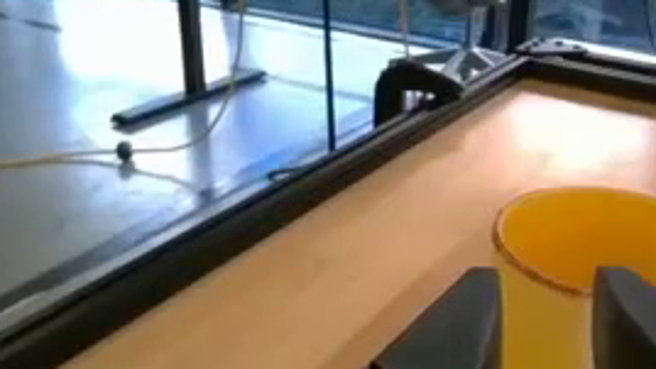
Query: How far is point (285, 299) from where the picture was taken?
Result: 42.9 cm
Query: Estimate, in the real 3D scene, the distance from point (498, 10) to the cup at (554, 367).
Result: 254.0 cm
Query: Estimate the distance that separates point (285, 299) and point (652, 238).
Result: 20.2 cm
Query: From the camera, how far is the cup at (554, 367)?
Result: 26.3 cm
